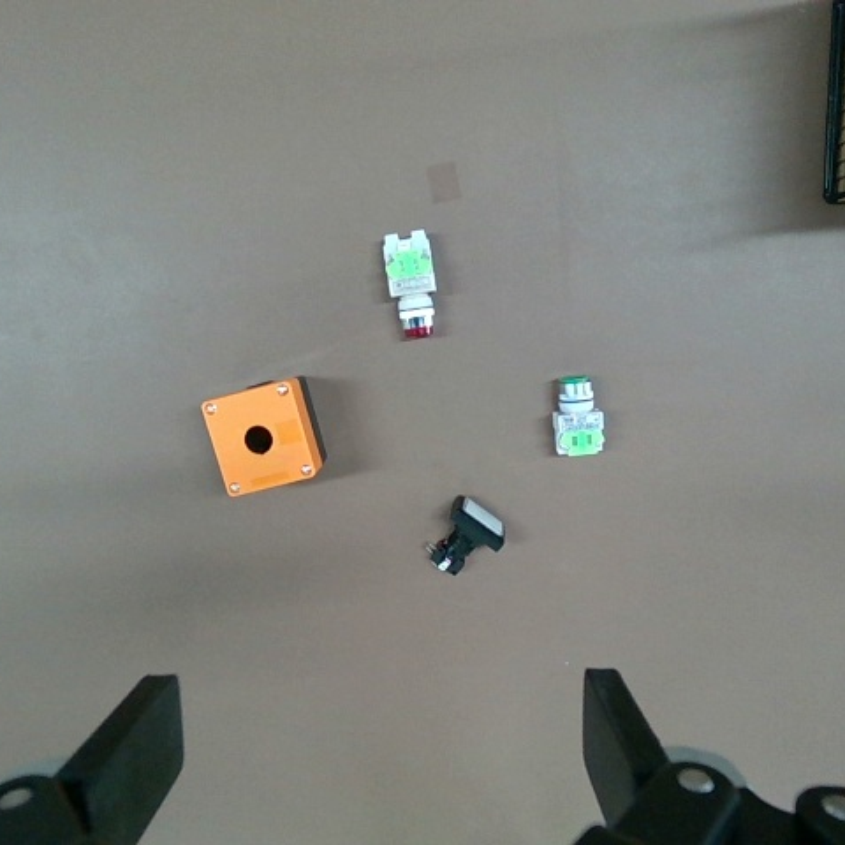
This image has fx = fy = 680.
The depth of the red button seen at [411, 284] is 54.0 centimetres.
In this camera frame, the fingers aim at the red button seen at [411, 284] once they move up.
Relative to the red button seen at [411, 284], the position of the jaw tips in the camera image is lower.
